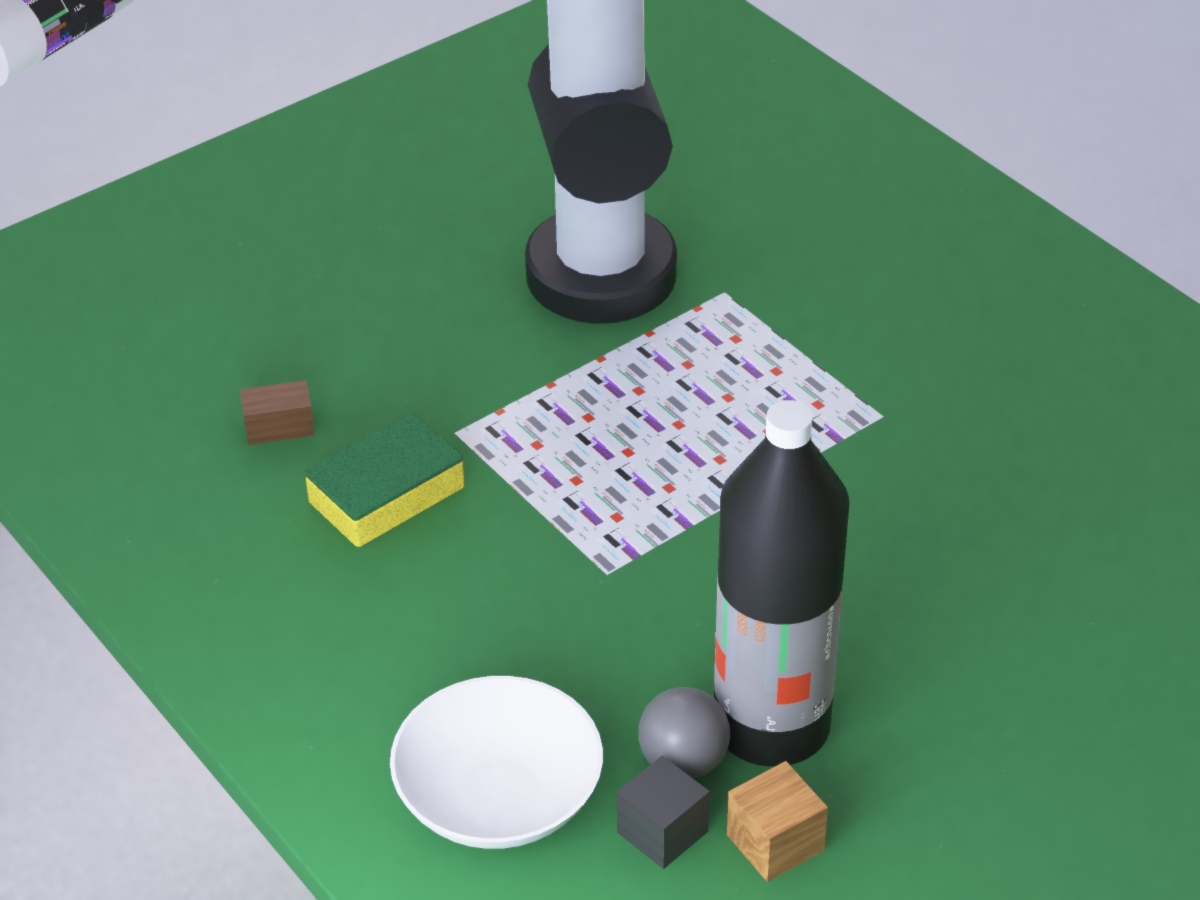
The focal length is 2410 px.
**Question:** Judging by depth only, is the block at column 277, row 412 nearer to the viewer than the bottle at column 780, row 593?
(A) Yes (B) No
**Answer:** (B) No

**Question:** What distance is the spot at column 543, row 463 from the camera at?
(A) 6.6 feet (B) 9.5 feet (C) 4.6 feet
**Answer:** (A) 6.6 feet

**Question:** Depth of the bowl at column 496, row 761 from the viewer?
(A) 10.7 feet (B) 5.8 feet
**Answer:** (B) 5.8 feet

**Question:** Where along the depth axis is the sponge at column 384, row 479, counting from the camera?
(A) 9.2 feet (B) 6.4 feet (C) 13.3 feet
**Answer:** (B) 6.4 feet

**Question:** Depth estimate for the spot at column 737, row 732, please.
(A) 3.9 feet (B) 5.8 feet
**Answer:** (B) 5.8 feet

**Question:** The spot at column 1082, row 728 nearer to the lens than the spot at column 385, row 397?
(A) Yes (B) No
**Answer:** (A) Yes

**Question:** How far is the spot at column 851, row 547 located from the bottle at column 780, row 593?
(A) 1.0 feet (B) 0.6 feet (C) 0.3 feet
**Answer:** (A) 1.0 feet

**Question:** Let me know the depth of the spot at column 851, row 547.
(A) 1.0 feet (B) 3.4 feet (C) 6.3 feet (D) 1.8 feet
**Answer:** (C) 6.3 feet

